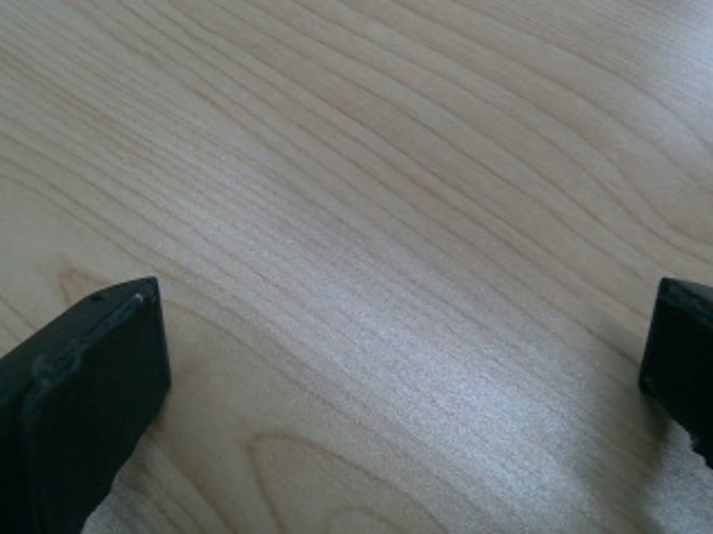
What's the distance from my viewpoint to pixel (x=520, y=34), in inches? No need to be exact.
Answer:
Looks like 6 inches.
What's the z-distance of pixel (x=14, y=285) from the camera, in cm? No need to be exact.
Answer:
Approximately 11 centimeters.
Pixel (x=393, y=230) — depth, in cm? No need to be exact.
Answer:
11 centimeters or so.
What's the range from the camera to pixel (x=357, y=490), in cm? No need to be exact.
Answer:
Pixel (x=357, y=490) sits about 9 centimeters away.
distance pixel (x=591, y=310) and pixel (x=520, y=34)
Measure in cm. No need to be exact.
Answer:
The distance is about 9 centimeters.
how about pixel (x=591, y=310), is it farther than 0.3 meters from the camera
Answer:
no
